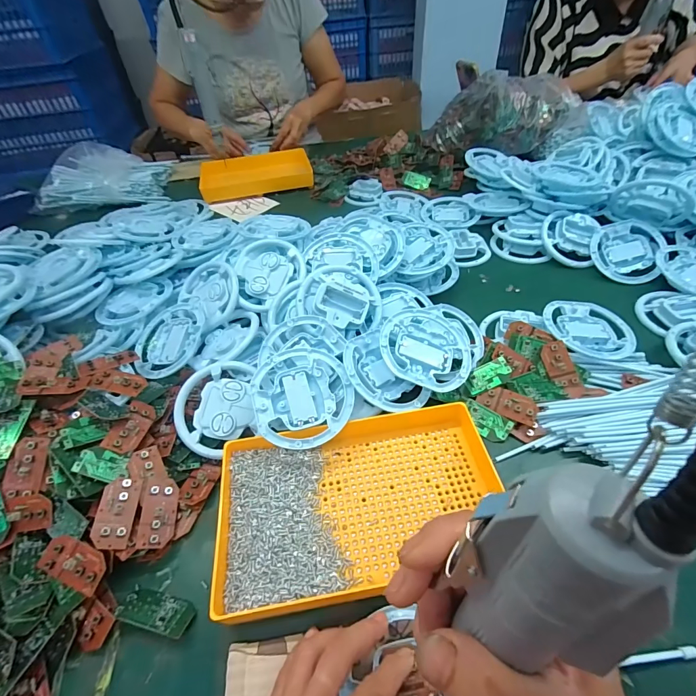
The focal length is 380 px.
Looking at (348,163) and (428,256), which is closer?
(428,256)

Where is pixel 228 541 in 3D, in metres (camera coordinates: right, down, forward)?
(-0.102, 0.165, 0.322)

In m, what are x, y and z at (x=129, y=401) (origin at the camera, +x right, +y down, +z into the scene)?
(-0.237, 0.058, 0.410)

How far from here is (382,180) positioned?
80.8cm

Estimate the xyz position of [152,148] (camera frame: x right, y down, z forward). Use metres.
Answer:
(-1.243, -1.269, 2.404)

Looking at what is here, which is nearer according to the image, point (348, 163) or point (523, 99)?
point (523, 99)

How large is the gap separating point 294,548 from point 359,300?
0.884ft

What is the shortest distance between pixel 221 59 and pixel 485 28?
181.5 cm

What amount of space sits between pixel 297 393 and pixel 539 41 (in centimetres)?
128.7

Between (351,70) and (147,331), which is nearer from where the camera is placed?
(147,331)

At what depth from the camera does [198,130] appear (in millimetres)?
992

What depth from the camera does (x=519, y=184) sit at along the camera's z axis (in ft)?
2.14

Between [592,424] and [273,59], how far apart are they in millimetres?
1092

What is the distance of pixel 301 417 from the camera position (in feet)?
1.24

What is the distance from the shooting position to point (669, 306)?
496 millimetres

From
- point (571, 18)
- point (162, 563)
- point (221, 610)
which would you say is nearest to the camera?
point (221, 610)

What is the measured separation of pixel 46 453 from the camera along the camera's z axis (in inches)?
13.75

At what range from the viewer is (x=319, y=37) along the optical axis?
101.5 centimetres

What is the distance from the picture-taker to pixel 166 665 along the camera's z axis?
28.7 centimetres

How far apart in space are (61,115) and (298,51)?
1937 mm

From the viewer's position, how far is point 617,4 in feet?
3.24

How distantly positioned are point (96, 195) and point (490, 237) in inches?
33.08

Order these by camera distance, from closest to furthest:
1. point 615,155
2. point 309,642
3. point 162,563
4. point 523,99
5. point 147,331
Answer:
point 309,642, point 162,563, point 147,331, point 615,155, point 523,99
